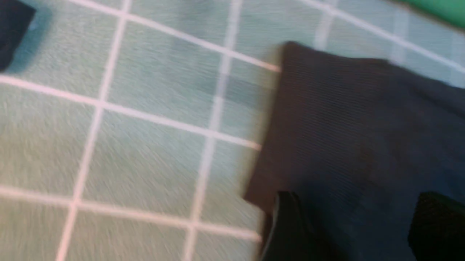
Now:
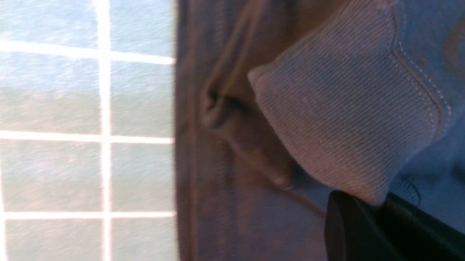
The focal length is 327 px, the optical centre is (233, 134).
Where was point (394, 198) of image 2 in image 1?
on the gripper
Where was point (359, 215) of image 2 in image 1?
on the gripper
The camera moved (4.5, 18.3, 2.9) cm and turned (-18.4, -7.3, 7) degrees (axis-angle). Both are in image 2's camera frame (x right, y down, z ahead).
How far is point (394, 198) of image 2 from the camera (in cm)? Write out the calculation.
Same point in image 1: it moves with the camera, so can't triangulate
Estimated depth ≈ 10.3 cm
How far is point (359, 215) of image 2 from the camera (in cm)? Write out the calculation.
Same point in image 1: it moves with the camera, so can't triangulate
Estimated depth ≈ 9.8 cm
